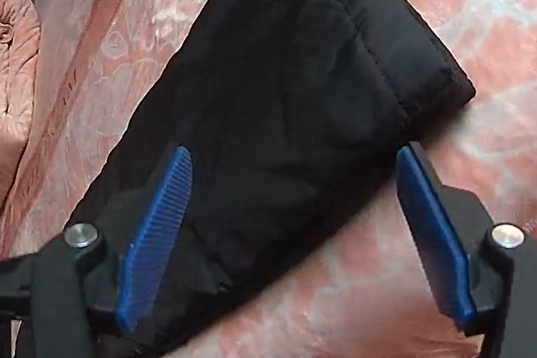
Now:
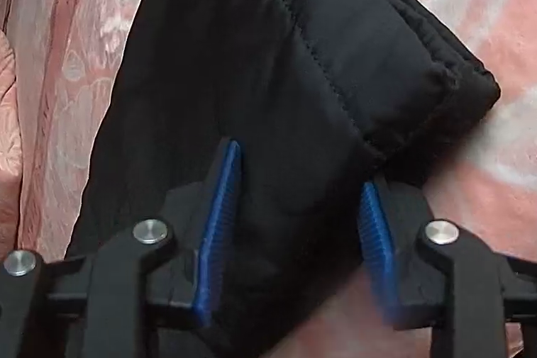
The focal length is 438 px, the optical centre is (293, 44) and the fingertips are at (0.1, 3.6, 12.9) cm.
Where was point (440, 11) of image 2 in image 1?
[444, 36]
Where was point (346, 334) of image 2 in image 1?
[336, 272]
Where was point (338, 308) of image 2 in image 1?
[335, 247]
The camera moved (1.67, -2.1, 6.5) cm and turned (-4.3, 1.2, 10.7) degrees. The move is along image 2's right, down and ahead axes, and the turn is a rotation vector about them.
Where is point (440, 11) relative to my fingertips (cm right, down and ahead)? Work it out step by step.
Same point in image 1: (444, 36)
Lens distortion: small
Without the rotation = (444, 36) rotated by (4.3, -1.2, -10.7) degrees = (428, -24)
Parallax in y = -24 - 11 = -35 px
Pixels from centre = -24 - 44 = -68 px
Depth = (focal length · move down - pixels from centre · move ahead) / parallax = (438 · (-2.1) - (-68) · 6.5) / (-35) = (-919.8 - (-442)) / (-35) = -477.8 / (-35) = 13.7 cm
Right of the camera ≈ 4.8 cm
Down from the camera ≈ -1.1 cm
Offset = (right, down, depth) - fingertips = (4.8, -1.1, 13.7) - (0.1, 3.6, 12.9) = (4.7, -4.7, 0.8) cm
Would closing now pinch that exact spot? no
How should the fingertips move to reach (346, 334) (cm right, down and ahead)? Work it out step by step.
Same point in image 1: (336, 272)
Lens distortion: too large to triangulate
Depth ≈ 14.7 cm
Right of the camera ≈ 2.1 cm
Down from the camera ≈ 11.6 cm
Offset = (right, down, depth) - fingertips = (2.1, 11.6, 14.7) - (0.1, 3.6, 12.9) = (2.0, 8.0, 1.8) cm
Would closing now pinch that exact spot? no
